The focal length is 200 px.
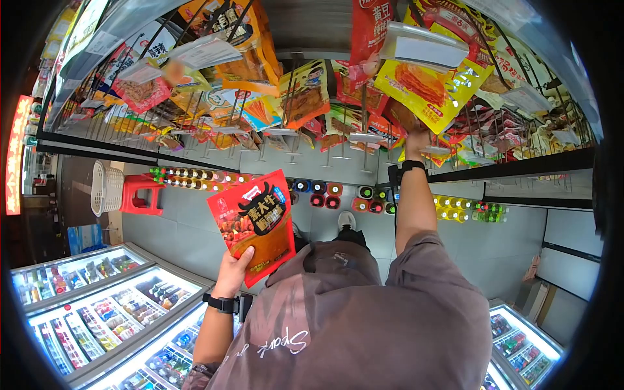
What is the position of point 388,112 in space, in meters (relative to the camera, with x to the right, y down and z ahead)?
(0.298, -0.277, 0.630)

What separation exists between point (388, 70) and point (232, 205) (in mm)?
419

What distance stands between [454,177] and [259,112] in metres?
0.597

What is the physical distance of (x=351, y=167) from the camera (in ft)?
4.032

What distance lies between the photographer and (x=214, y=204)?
0.359 meters

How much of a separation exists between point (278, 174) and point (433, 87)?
1.208ft

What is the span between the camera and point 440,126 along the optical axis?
32.8cm

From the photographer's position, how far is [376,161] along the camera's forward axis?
1.199 metres

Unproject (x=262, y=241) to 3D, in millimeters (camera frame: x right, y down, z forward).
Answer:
(-95, 115, 434)

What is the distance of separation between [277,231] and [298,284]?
0.511 feet

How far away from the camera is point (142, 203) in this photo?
1.647m

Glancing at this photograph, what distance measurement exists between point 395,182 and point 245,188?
0.379 m

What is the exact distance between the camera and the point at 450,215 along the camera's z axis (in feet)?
3.662

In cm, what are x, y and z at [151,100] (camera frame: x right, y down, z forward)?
(-48.2, -28.3, 44.0)

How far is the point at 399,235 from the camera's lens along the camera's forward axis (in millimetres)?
369

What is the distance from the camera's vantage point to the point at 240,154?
1.289 m

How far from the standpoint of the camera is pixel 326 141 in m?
1.161

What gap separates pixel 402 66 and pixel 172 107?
0.947 metres
